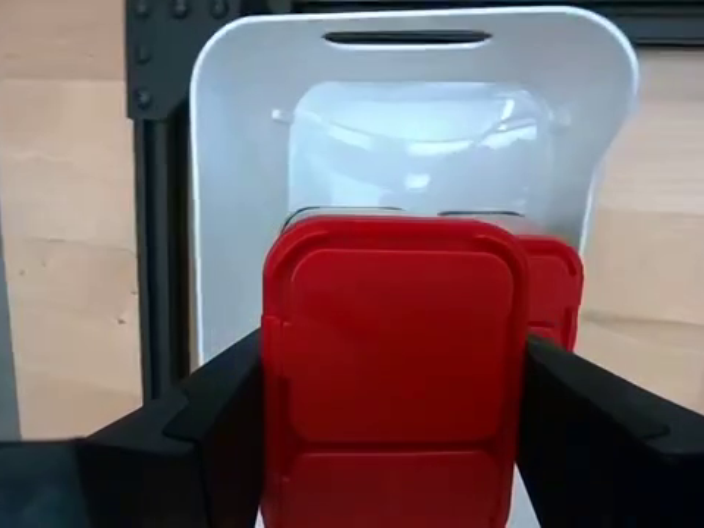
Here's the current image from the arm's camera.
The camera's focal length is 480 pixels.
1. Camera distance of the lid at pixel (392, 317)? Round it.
Approximately 8 cm
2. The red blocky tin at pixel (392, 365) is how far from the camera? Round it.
Approximately 8 cm
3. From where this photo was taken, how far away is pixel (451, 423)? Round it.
Approximately 9 cm
